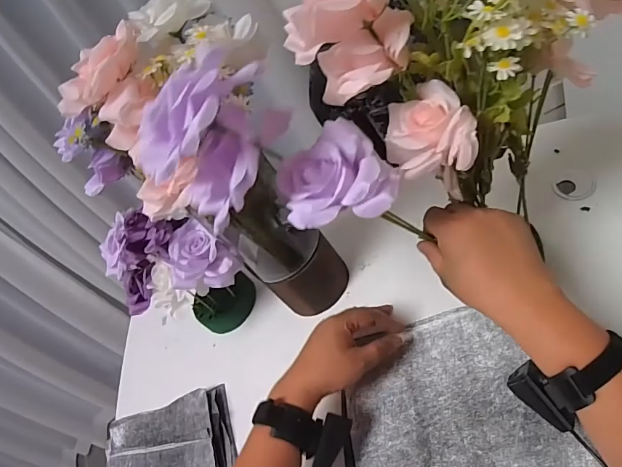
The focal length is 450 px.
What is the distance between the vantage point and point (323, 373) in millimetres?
420

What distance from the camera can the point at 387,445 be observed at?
0.424 meters

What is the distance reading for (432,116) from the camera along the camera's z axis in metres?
0.299

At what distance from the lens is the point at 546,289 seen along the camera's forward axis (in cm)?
30.5

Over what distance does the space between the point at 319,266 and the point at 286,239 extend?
52 mm

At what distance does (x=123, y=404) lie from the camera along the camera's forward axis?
71.2 cm

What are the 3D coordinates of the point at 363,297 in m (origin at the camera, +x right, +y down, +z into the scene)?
(0.069, 0.083, 0.577)

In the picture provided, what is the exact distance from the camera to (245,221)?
0.495m

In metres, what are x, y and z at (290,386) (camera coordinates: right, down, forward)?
(-0.024, 0.146, 0.420)

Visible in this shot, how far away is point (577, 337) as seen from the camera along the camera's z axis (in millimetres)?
282

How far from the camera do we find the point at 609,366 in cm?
26.4

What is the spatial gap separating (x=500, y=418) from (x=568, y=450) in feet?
0.259

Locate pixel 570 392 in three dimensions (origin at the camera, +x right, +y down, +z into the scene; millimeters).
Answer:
(195, 118, 282)

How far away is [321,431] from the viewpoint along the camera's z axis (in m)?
0.421

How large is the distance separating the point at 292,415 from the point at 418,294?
237 mm
